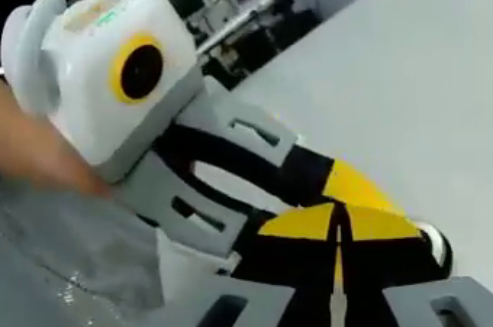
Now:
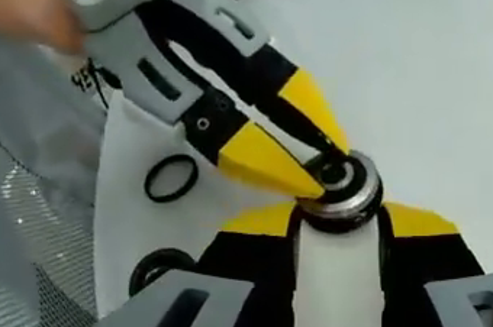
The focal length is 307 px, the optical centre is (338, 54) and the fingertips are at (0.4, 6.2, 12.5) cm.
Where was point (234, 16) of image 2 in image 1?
[251, 124]
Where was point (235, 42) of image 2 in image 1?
[262, 153]
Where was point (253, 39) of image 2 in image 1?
[279, 144]
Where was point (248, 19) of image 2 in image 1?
[267, 124]
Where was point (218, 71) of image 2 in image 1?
[254, 181]
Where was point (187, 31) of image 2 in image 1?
[210, 150]
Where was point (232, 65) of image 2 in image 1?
[266, 177]
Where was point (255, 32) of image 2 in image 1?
[279, 136]
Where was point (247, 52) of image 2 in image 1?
[277, 161]
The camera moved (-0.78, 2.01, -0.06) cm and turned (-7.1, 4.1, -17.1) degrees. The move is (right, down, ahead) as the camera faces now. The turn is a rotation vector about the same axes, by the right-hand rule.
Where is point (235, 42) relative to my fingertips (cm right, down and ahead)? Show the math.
In image 1: (262, 153)
Lens distortion: too large to triangulate
Depth ≈ 14.1 cm
Right of the camera ≈ -4.9 cm
Down from the camera ≈ -0.5 cm
Offset = (right, down, depth) - fingertips = (-4.9, -0.5, 14.1) - (0.4, 6.2, 12.5) = (-5.3, -6.7, 1.6) cm
Between the fingers? no
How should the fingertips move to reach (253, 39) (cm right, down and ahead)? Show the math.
In image 1: (279, 144)
Lens distortion: small
Corrected for the turn = (279, 144) rotated by (7.1, -4.1, 17.1) degrees = (240, 82)
Shift in y = 82 - 39 = 43 px
Pixels from centre = 82 - 54 = 28 px
Depth = (focal length * move down - pixels from centre * move ahead) / shift = (307 * 2.01 - 28 * (-0.06)) / 43 = (617.07 - (-1.68)) / 43 = 618.75 / 43 = 14.4 cm
Right of the camera = (x - centre x) * depth / focal length = (253 - 338) * 14.4 / 307 = -4.0 cm
Down from the camera = (y - centre y) * depth / focal length = (39 - 54) * 14.4 / 307 = -0.7 cm
Offset = (right, down, depth) - fingertips = (-4.0, -0.7, 14.4) - (0.4, 6.2, 12.5) = (-4.4, -6.9, 1.9) cm
Between the fingers? no
